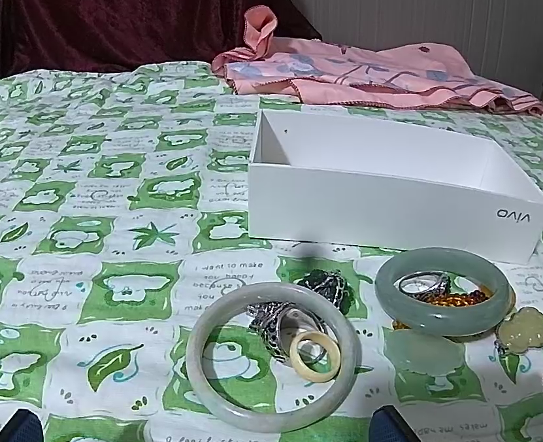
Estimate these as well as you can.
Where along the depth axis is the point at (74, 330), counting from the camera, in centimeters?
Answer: 16.2 centimeters
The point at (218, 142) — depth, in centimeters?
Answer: 33.8 centimeters
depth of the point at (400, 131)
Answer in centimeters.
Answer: 27.2 centimeters
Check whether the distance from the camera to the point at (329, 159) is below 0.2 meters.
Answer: Nope
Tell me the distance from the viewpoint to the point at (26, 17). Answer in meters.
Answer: 0.526 meters
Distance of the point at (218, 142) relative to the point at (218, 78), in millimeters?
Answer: 204 millimeters
